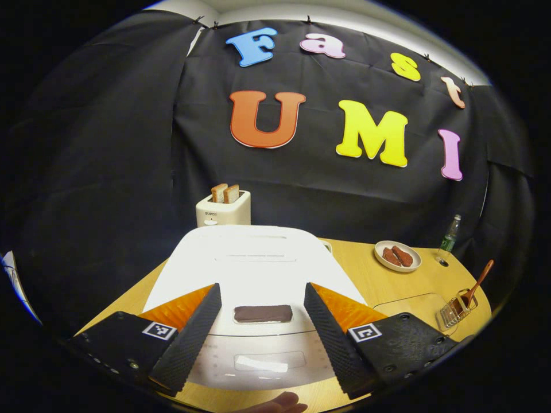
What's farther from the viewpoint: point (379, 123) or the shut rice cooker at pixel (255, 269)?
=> point (379, 123)
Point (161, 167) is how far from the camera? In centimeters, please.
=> 66.3 centimetres
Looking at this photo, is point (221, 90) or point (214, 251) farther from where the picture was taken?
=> point (221, 90)
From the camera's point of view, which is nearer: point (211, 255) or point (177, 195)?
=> point (211, 255)
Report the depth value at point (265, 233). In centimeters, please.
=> 30.5 centimetres
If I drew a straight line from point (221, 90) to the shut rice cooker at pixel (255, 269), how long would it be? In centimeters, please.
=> 82.9 centimetres
